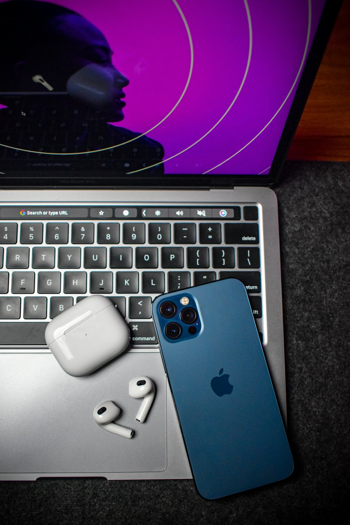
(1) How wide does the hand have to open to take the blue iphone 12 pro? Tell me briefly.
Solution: Looks like 6.8 cm.
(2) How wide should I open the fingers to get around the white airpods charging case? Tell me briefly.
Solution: Something like 5.4 cm.
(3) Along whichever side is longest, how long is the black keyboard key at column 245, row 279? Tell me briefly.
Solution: Around 3.1 cm long.
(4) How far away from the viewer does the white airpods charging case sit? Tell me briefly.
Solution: 29.9 cm, roughly.
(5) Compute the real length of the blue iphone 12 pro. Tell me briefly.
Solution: Estimated 14.6 cm.
